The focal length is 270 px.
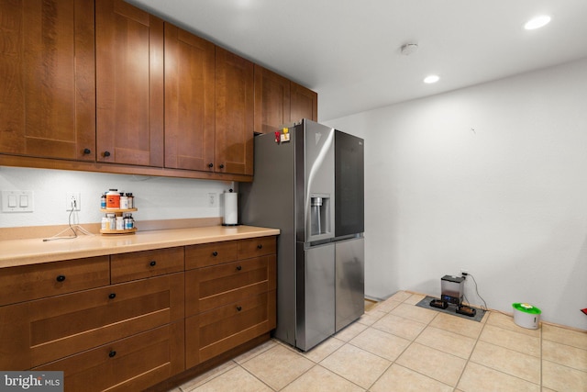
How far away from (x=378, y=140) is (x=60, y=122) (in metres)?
3.41

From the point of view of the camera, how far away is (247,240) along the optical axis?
2.04 m

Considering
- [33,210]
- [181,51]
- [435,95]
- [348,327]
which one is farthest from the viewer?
[435,95]

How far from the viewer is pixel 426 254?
3342 millimetres

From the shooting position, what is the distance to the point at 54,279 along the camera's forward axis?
1.23 metres

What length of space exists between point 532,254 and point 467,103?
1734 millimetres

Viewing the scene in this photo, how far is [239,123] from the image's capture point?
7.70ft

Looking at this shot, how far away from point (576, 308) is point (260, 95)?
11.5 ft

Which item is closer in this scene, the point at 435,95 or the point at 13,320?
the point at 13,320

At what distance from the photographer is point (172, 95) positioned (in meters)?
1.93

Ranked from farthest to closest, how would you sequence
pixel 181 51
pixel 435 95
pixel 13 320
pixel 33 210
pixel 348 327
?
pixel 435 95 > pixel 348 327 > pixel 181 51 > pixel 33 210 > pixel 13 320

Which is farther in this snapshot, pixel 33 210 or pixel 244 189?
pixel 244 189

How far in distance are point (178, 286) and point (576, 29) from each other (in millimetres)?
3392

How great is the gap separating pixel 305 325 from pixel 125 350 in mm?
1211

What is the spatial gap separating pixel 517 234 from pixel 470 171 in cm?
79

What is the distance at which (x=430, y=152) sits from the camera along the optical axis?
3.32 m

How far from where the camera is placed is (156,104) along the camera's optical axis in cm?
186

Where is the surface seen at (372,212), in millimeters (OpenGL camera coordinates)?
(1135, -236, -3818)

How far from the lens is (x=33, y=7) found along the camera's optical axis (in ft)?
4.64

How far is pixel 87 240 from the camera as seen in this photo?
1.62 meters

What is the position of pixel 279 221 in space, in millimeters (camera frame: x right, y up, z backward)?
(-119, -215, -2230)

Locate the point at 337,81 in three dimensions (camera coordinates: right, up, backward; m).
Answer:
(0.47, 1.25, -2.90)
